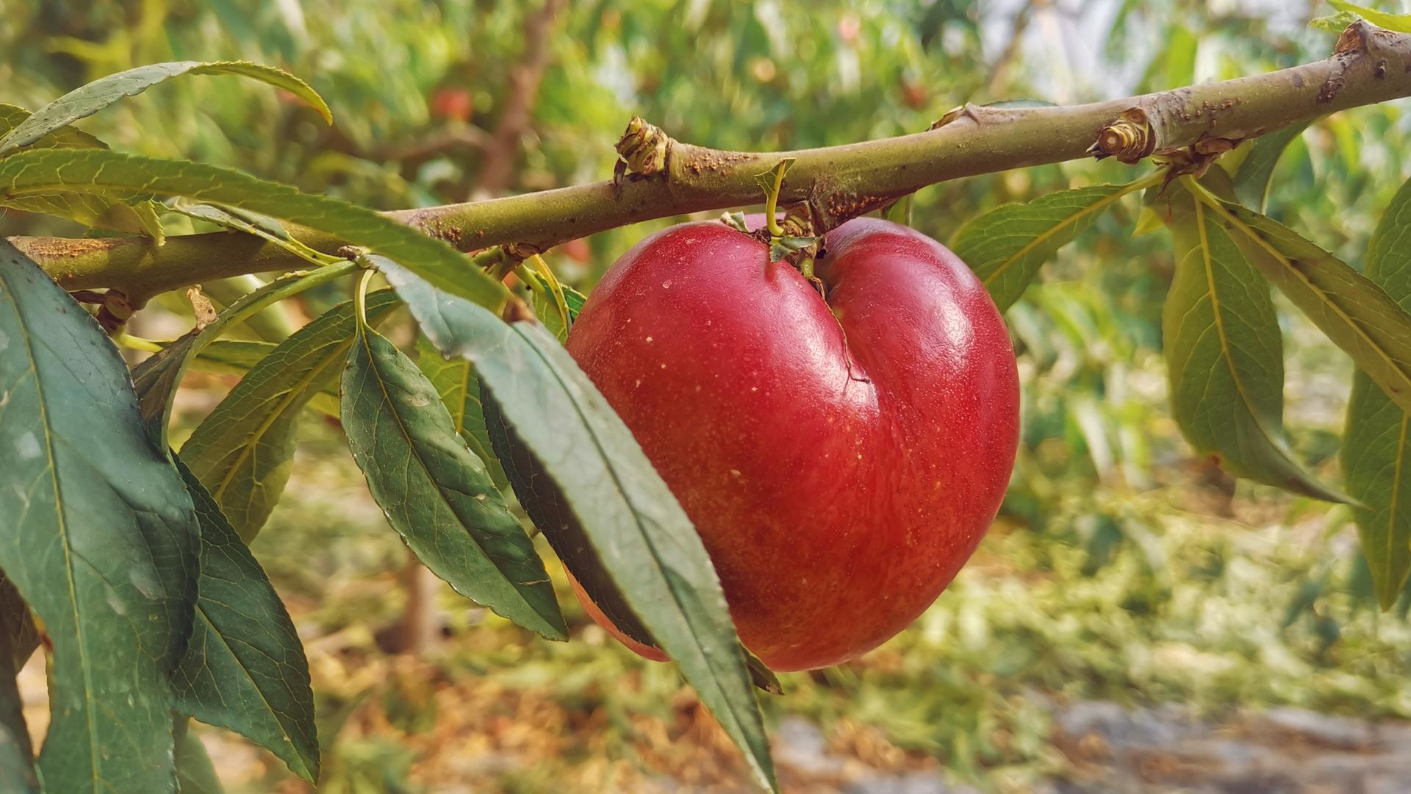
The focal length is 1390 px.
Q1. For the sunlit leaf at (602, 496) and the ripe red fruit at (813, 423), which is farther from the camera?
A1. ripe red fruit

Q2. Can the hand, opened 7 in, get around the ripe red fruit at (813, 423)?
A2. yes

